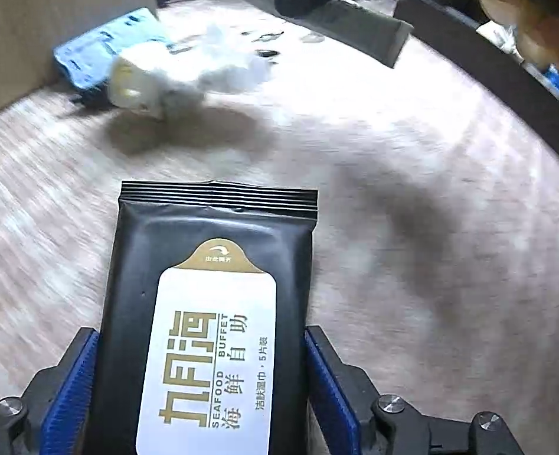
Operator: Need depth of the black wet wipes pack at <207, 357> from the camera. Measure in cm. Number only.
Robot: 9.9
Operator: Need depth of the checked mat at <414, 203> from the camera. Measure in cm. Number only.
Robot: 17.8
Operator: Need depth of the point at <381, 129> from the camera. Measure in cm. Number only.
Robot: 20.5
Operator: Need depth of the point at <464, 306> from the camera. Measure in cm. Number only.
Robot: 15.1
Operator: Need depth of the point at <274, 342> from the camera. Measure in cm. Number only.
Robot: 10.6
Operator: Need depth of the point at <410, 108> from the camera. Measure in cm. Number only.
Robot: 22.8
Operator: Distance of the point at <194, 430> from the lens (cm)? Number only.
Robot: 8.7
Operator: Is the point at <324, 149> nearer to the point the photo was taken from than the point at <430, 55>?
Robot: Yes.
